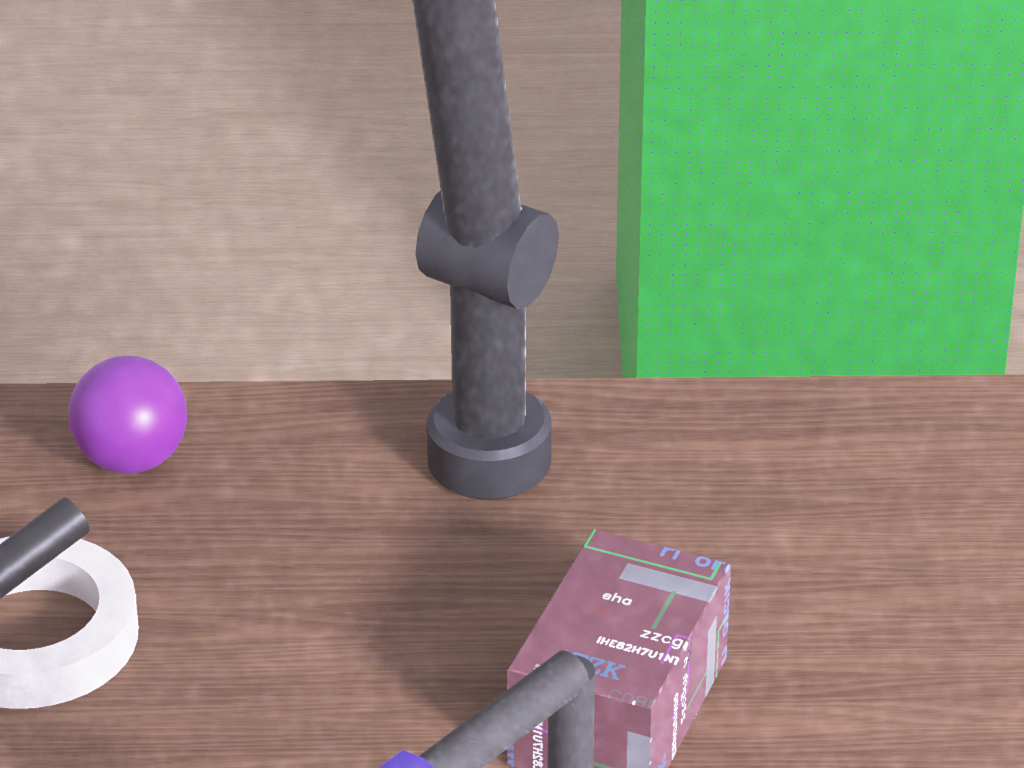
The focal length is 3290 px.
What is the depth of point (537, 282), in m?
1.784
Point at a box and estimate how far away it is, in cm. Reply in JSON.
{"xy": [632, 646], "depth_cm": 165.2}
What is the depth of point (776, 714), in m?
1.709
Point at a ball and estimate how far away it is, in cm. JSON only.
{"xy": [127, 414], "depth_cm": 182.6}
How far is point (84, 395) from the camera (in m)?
1.837
